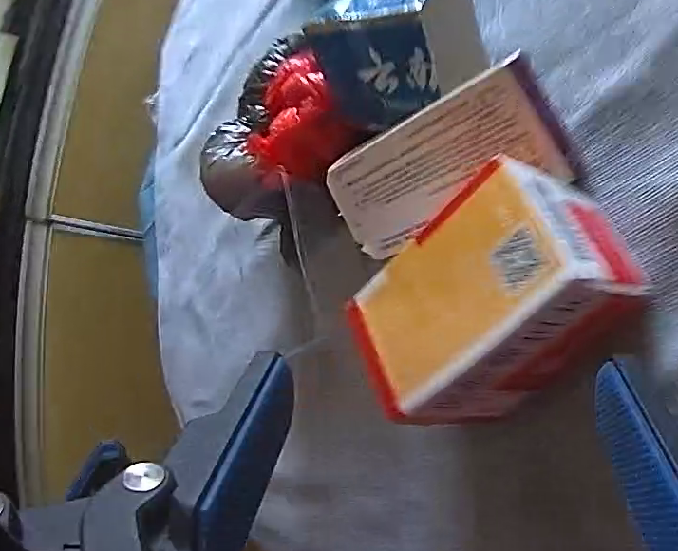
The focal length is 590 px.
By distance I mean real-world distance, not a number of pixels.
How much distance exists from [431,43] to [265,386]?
0.483 feet

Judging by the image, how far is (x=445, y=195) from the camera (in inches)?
7.91

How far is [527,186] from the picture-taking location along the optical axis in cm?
15.3

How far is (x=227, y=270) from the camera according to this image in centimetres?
41.8

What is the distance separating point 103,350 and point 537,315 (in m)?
0.627

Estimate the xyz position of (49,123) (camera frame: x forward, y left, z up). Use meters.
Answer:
(0.649, 0.368, 0.176)

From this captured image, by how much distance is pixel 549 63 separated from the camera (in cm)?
20.0

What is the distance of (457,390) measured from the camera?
0.170 m

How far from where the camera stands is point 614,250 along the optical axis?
16.4cm

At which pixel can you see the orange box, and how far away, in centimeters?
[497, 289], 15.5 centimeters

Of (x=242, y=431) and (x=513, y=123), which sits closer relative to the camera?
(x=242, y=431)

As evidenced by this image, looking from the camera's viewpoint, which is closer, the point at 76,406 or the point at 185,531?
the point at 185,531

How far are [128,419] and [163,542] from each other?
659 mm

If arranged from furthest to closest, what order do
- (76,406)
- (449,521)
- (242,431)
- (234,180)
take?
(76,406) > (234,180) > (449,521) > (242,431)

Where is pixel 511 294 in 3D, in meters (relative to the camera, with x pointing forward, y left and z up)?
(0.151, -0.046, -0.006)

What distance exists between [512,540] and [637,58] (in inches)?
7.08

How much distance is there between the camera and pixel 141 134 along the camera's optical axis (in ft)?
2.359

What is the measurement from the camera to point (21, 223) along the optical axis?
0.619 m
